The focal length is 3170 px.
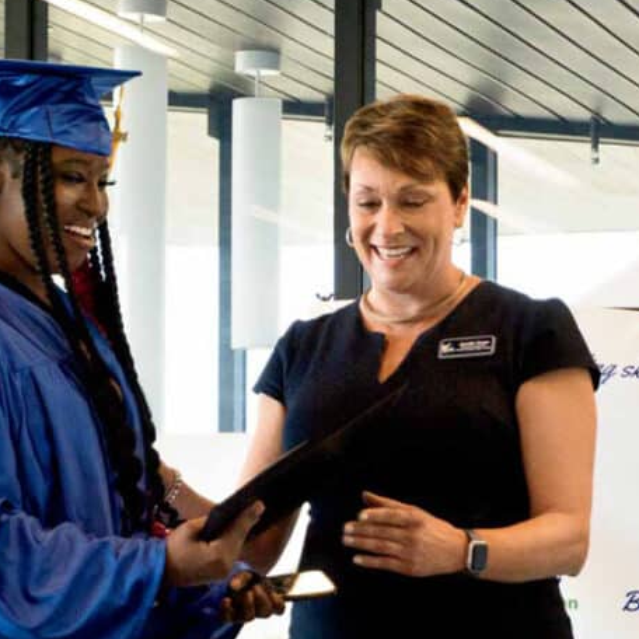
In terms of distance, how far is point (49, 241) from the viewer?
355cm

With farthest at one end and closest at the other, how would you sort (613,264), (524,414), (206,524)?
(613,264) > (524,414) > (206,524)

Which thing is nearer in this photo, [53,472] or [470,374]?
[53,472]

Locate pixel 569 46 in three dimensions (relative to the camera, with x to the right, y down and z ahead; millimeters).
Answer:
(785, -855, 9973)

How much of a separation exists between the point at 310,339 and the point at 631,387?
276cm

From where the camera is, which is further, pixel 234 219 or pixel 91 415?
pixel 234 219

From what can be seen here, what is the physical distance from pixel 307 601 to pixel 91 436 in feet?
2.47

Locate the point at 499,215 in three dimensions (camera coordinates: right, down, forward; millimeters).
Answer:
(547, -317, 9638)

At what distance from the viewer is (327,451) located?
340 centimetres

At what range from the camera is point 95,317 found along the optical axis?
3.89 meters

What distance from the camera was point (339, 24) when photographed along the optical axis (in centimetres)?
1019

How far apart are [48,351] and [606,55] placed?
259 inches

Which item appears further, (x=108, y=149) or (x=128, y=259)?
(x=128, y=259)

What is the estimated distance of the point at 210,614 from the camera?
371 cm

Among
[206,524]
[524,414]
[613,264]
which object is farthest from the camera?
[613,264]

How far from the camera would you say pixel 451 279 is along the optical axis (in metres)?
4.24

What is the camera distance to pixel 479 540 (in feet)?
12.5

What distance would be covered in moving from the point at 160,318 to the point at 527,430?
597cm

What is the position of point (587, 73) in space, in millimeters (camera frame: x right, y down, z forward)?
(841, -770, 9959)

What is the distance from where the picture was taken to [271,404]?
4368mm

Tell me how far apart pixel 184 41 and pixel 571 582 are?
146 inches

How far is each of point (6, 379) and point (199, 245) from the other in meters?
6.75

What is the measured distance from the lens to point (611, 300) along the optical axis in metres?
7.11
